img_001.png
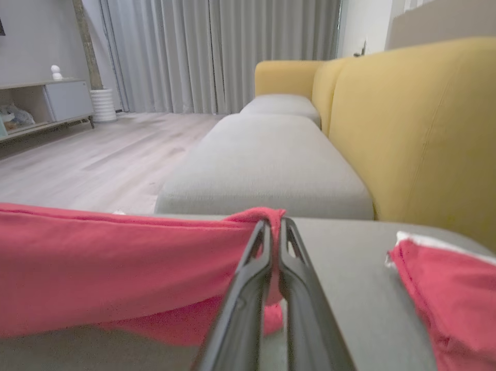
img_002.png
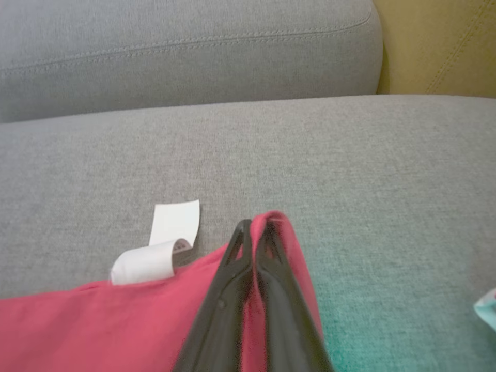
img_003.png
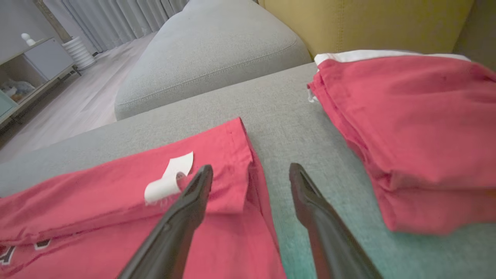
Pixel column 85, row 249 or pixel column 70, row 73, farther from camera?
pixel column 70, row 73
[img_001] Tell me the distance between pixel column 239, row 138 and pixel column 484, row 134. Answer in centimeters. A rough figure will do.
71
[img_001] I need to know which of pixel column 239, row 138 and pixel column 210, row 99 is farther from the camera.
pixel column 210, row 99
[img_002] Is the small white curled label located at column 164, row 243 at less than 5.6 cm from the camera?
No.
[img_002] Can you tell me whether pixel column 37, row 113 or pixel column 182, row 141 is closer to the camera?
pixel column 182, row 141
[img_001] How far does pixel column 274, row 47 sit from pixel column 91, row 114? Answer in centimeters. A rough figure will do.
221
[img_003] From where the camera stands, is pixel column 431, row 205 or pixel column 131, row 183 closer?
pixel column 431, row 205
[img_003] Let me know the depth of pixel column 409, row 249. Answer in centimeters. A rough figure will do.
11
